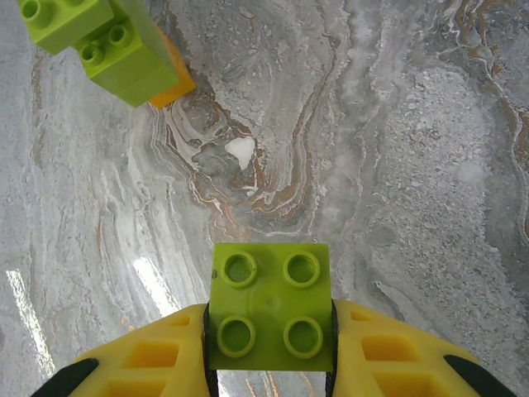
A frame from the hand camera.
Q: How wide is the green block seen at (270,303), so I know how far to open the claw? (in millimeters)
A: 31 mm
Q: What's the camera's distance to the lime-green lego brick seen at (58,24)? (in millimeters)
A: 130 mm
